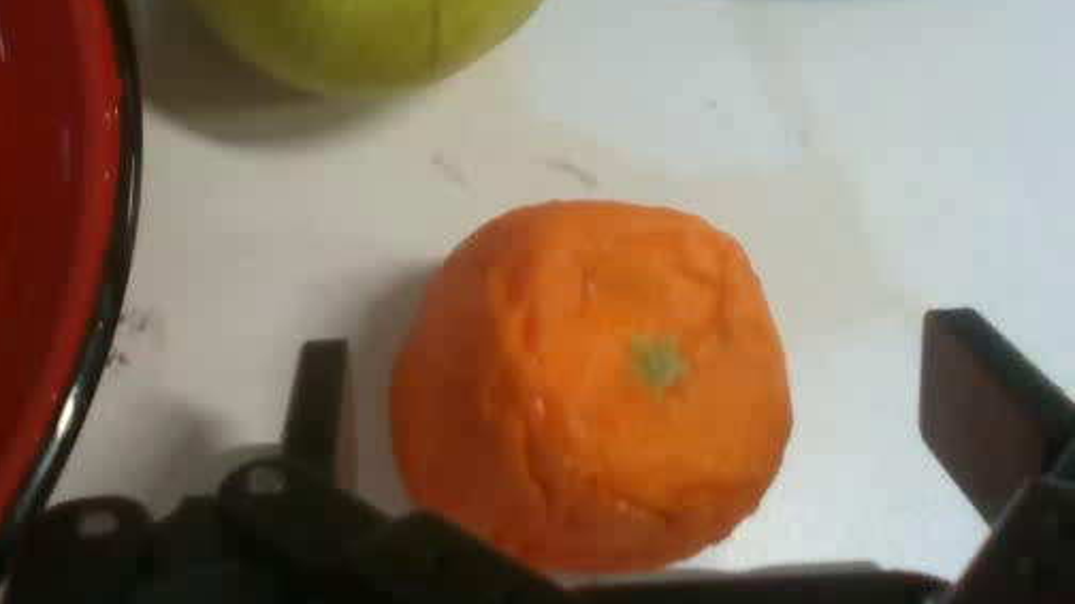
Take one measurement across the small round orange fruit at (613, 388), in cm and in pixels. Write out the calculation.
Actual size ≈ 6.3 cm
Edges: (389, 388), (788, 388)
Apparent size = 788 − 389 = 399 px
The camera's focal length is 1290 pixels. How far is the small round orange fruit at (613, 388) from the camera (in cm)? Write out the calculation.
Depth = focal length × actual size / apparent size = 1290 × 6.3 / 399 = 20.4 cm
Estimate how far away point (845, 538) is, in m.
0.236
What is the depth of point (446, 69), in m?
0.224
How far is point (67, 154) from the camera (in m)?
0.210
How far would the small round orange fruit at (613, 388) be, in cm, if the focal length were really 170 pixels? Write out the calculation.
Depth = focal length × actual size / apparent size = 170 × 6.3 / 399 = 2.7 cm
